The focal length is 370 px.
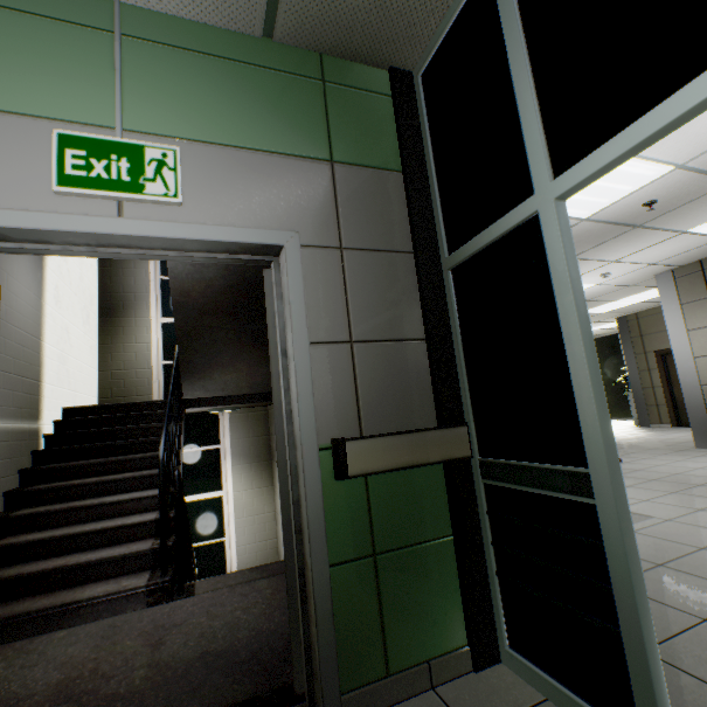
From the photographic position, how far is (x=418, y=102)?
2280mm

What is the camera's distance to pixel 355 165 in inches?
82.1

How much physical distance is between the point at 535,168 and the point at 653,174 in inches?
133

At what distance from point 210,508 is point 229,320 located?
4.45 metres

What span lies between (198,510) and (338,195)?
698cm

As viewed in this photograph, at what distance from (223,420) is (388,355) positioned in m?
6.29

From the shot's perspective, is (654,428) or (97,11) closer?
(97,11)

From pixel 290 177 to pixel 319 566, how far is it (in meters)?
1.86

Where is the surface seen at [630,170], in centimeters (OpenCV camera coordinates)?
(267, -177, 367)

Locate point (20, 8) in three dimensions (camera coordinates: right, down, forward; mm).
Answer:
(-1442, -1487, 1604)

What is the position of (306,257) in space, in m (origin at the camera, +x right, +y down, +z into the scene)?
(-0.24, -0.48, 1.87)

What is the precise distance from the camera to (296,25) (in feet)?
6.47

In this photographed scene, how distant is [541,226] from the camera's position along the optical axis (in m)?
1.51

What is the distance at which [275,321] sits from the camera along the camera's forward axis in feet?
6.54

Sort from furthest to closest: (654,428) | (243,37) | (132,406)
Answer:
(654,428), (132,406), (243,37)

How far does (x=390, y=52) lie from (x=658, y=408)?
12.2 metres

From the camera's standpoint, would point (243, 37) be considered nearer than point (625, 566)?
No

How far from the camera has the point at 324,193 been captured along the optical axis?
1980 mm

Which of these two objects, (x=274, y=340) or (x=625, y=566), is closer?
(x=625, y=566)

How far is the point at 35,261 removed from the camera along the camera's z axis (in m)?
4.38

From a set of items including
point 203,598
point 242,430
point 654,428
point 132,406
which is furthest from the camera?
point 654,428

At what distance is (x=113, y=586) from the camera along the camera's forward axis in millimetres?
2752

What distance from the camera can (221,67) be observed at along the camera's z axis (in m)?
1.90
